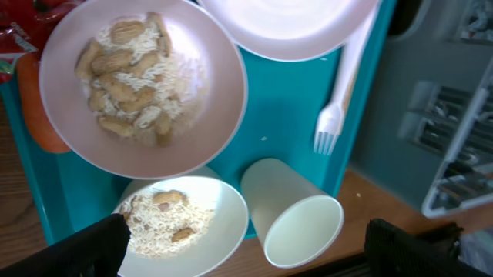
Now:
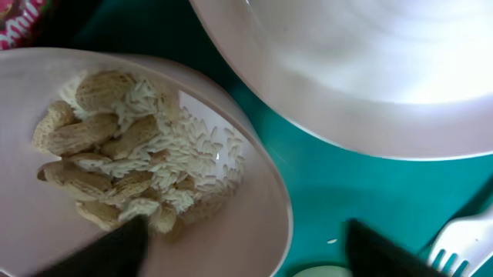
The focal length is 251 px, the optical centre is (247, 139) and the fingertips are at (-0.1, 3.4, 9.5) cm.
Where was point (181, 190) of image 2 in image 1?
[173, 100]
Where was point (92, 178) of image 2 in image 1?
[124, 86]
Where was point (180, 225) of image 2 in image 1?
[171, 132]
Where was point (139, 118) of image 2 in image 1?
[147, 51]
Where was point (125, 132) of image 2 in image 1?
[139, 60]
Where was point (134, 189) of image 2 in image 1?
[146, 99]
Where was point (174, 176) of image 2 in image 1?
[168, 92]
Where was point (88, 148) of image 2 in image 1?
[118, 69]
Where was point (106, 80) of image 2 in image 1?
[132, 23]
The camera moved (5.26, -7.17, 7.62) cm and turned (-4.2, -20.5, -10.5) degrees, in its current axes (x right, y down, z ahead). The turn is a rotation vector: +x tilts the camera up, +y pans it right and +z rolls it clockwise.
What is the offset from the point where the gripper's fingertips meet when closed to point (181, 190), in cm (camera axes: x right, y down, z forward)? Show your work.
Match in image 1: (173, 100)
Lens distortion: small
Without the rotation = (173, 100) rotated by (4.2, 20.5, 10.5) degrees = (274, 78)
Shift in y = 78 - 190 = -112 px
Pixels from centre = 78 - 139 = -61 px
Depth = (focal length * move down - pixels from centre * move ahead) / shift = (251 * (-7.17) - (-61) * 7.62) / (-112) = (-1799.67 - (-464.82)) / (-112) = -1334.85 / (-112) = 11.9 cm
Right of the camera = (x - centre x) * depth / focal length = (181 - 247) * 11.9 / 251 = -3.1 cm
Down from the camera = (y - centre y) * depth / focal length = (190 - 139) * 11.9 / 251 = 2.4 cm
Offset = (right, down, depth) - fingertips = (-3.1, 2.4, 11.9) - (-0.1, 3.4, 9.5) = (-3.0, -1.0, 2.4) cm
Would closing now pinch that exact spot? no
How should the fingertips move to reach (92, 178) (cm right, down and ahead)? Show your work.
Match in image 1: (124, 86)
Lens distortion: small
Without the rotation = (124, 86) rotated by (4.2, 20.5, 10.5) degrees = (233, 60)
Shift in x = 233 - 92 = 141 px
Pixels from centre = 233 - 247 = -14 px
Depth = (focal length * move right - pixels from centre * move ahead) / shift = (251 * 5.26 - (-14) * 7.62) / 141 = (1320.26 - (-106.68)) / 141 = 1426.94 / 141 = 10.1 cm
Right of the camera = (x - centre x) * depth / focal length = (92 - 247) * 10.1 / 251 = -6.2 cm
Down from the camera = (y - centre y) * depth / focal length = (178 - 139) * 10.1 / 251 = 1.6 cm
Offset = (right, down, depth) - fingertips = (-6.2, 1.6, 10.1) - (-0.1, 3.4, 9.5) = (-6.1, -1.8, 0.6) cm
Would closing now pinch that exact spot? no
